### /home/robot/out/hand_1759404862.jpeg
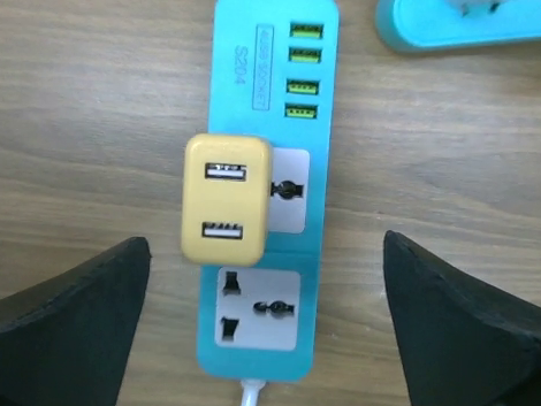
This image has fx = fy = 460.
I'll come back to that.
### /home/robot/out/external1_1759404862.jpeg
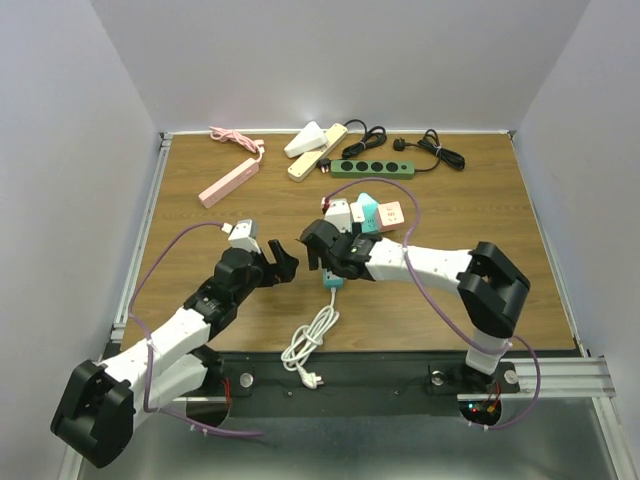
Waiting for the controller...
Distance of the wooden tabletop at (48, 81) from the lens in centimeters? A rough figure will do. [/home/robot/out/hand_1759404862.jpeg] 21cm.
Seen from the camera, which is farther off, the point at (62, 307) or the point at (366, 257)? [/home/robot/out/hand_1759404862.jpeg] The point at (366, 257).
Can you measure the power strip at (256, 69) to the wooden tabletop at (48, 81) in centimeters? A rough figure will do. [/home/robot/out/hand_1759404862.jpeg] 10cm.
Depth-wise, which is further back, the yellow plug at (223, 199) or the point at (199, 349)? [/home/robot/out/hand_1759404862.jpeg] The point at (199, 349).
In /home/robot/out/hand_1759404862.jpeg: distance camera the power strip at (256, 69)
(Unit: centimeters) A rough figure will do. 18cm.
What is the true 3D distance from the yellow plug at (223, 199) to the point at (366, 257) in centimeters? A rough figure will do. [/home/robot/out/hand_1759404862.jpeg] 10cm.
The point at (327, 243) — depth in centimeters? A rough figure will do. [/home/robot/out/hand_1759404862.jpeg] 22cm.
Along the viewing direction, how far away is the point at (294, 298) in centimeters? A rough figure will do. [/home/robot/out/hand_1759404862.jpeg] 18cm.
